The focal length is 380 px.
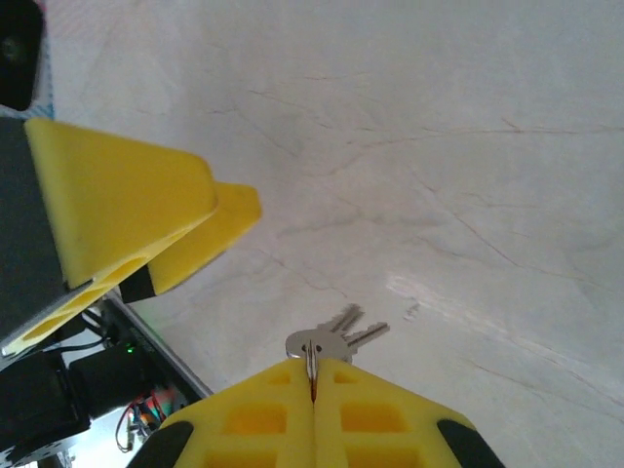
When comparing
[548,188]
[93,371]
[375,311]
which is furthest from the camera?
[93,371]

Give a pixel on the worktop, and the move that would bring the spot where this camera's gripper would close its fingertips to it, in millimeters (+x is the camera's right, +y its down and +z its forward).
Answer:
(468, 146), offset (63, -71, 61)

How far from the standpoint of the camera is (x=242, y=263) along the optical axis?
10.61 inches

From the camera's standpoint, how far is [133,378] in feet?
1.249

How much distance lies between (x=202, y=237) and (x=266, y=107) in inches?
3.92

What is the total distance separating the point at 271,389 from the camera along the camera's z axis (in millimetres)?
75

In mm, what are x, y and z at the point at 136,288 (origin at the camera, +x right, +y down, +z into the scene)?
(-77, 24, 172)

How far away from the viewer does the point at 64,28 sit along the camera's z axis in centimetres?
41.3

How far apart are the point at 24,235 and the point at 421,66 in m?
0.152

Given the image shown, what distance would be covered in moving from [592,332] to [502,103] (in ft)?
0.294

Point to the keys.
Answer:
(338, 331)

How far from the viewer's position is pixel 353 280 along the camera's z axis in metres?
0.205

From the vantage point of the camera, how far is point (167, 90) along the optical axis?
29.6cm

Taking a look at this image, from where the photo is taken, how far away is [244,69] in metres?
0.234

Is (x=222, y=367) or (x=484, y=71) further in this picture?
(x=222, y=367)

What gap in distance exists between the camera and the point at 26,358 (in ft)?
1.093

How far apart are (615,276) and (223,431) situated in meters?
0.137

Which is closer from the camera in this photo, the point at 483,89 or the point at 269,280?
the point at 483,89

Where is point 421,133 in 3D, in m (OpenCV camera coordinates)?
(0.050, -0.044, 0.166)
